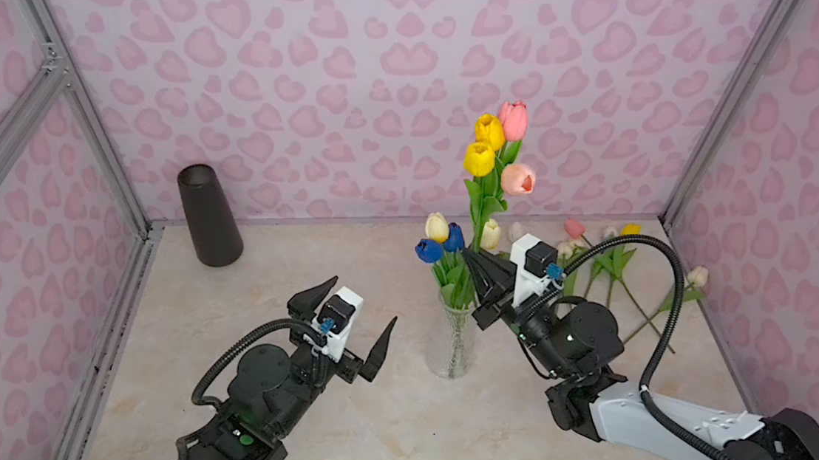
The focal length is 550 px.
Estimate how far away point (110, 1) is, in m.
0.889
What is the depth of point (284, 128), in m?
1.080
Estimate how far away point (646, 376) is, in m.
0.631
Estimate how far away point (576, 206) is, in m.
1.244
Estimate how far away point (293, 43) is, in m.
0.960
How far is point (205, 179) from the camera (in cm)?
103.9
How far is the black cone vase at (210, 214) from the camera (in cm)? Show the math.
Edges: (195, 161), (225, 266)
Real span ≈ 22.6 cm
Span in the image = √((225 − 195)² + (266 − 161)²) = 109 px
Distance from the camera = focal length × real span / span in the image = 550 × 22.6 / 109 = 114.0 cm
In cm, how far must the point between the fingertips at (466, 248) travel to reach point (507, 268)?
6.8
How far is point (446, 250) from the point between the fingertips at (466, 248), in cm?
6.9
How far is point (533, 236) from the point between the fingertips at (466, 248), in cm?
11.7
